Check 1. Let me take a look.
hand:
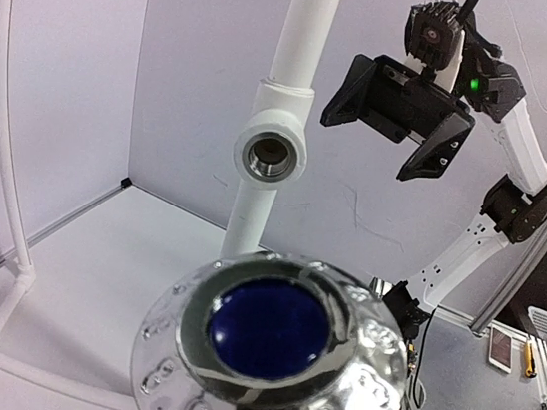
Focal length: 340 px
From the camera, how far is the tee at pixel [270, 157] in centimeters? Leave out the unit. 18.1
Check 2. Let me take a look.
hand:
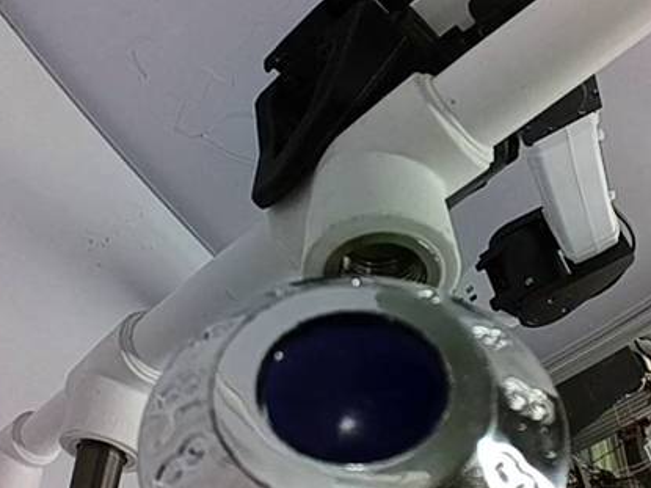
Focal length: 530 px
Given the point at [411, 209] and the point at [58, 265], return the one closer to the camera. point at [411, 209]
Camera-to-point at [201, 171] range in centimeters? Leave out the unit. 76.4
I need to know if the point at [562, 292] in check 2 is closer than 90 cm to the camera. yes
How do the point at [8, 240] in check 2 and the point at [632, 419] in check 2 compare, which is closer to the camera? point at [8, 240] in check 2
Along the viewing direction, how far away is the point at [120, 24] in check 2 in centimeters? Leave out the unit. 68.8
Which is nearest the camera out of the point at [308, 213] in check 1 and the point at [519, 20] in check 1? point at [519, 20] in check 1
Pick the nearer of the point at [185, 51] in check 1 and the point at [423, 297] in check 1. point at [423, 297] in check 1
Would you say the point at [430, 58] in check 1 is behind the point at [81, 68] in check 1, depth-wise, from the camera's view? no
